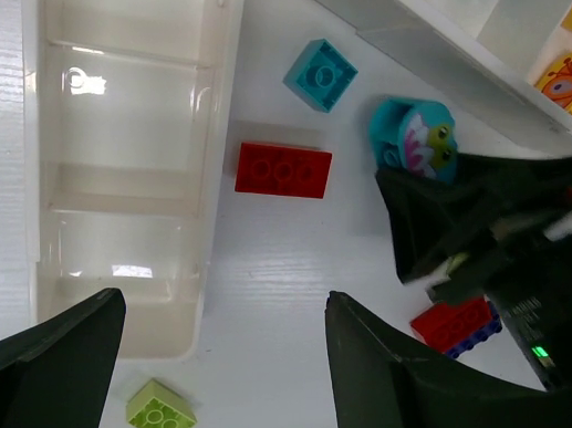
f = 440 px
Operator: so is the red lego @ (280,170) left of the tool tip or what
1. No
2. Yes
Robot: 1.
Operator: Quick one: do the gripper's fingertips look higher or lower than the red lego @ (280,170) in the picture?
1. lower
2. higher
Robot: 1.
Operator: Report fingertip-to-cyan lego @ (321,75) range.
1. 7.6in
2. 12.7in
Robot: 1.
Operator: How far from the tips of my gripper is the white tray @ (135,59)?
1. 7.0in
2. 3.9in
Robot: 1.
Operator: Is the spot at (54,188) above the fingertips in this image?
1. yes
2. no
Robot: 1.
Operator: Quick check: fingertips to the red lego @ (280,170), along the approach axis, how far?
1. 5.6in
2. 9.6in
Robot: 1.
